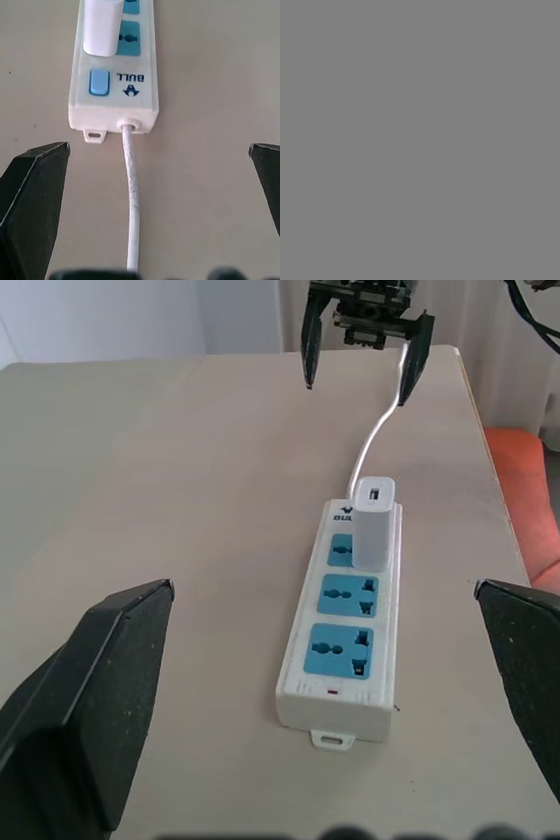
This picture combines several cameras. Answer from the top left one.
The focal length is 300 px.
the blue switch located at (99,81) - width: 1.2 cm.
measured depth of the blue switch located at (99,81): 18.2 cm.
